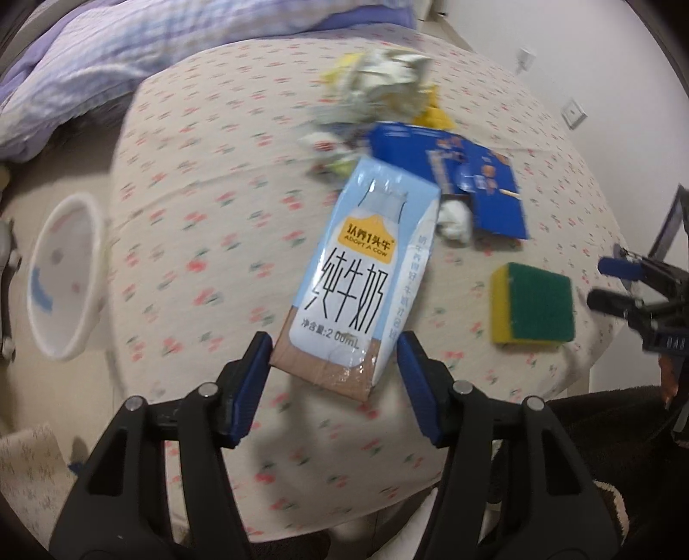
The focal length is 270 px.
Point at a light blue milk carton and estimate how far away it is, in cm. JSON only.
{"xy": [361, 275], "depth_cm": 11.4}
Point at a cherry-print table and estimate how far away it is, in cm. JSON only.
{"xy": [206, 241], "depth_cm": 18.3}
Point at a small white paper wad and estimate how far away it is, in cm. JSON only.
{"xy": [452, 217], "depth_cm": 18.8}
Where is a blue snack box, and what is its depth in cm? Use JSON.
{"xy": [469, 172], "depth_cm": 18.8}
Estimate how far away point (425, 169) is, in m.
0.18
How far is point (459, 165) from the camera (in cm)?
18.9
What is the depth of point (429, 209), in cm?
12.7
